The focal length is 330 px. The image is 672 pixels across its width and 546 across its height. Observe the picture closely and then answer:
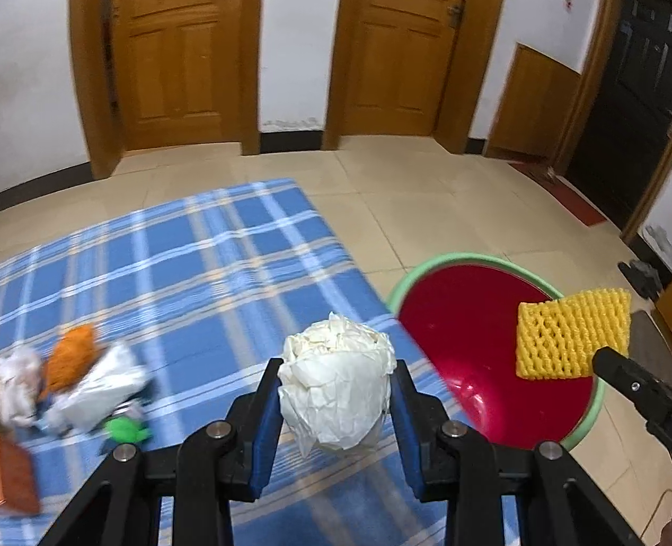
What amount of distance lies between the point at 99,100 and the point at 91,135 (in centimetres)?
20.3

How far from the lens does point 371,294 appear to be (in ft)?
0.890

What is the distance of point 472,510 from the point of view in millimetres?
45

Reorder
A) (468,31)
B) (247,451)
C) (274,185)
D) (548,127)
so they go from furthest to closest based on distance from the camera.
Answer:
(548,127) > (468,31) > (274,185) > (247,451)

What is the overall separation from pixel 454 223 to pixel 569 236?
776 mm

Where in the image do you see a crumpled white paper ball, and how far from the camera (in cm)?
(336, 390), 9.2 cm

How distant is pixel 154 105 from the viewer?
59.60 inches

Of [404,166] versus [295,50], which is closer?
[295,50]

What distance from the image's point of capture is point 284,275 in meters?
0.279

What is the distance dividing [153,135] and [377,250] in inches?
60.41

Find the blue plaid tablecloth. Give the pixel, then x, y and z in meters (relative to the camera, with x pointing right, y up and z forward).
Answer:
[174,273], at (-0.145, 0.000, 0.269)

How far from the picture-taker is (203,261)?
0.927 ft

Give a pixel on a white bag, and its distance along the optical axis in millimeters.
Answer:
(96, 393), 154 millimeters

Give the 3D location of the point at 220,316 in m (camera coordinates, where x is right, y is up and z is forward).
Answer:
(-0.091, -0.033, 0.242)

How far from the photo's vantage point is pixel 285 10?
1142 mm

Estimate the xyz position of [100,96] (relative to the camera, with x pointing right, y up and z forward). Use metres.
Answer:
(-1.277, 0.971, 1.232)

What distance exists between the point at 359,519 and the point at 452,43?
2357 mm

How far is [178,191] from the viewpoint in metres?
1.370

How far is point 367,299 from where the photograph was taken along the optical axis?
26.7 centimetres

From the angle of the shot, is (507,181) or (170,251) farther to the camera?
(507,181)

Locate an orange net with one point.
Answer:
(72, 357)

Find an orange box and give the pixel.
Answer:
(0, 474)
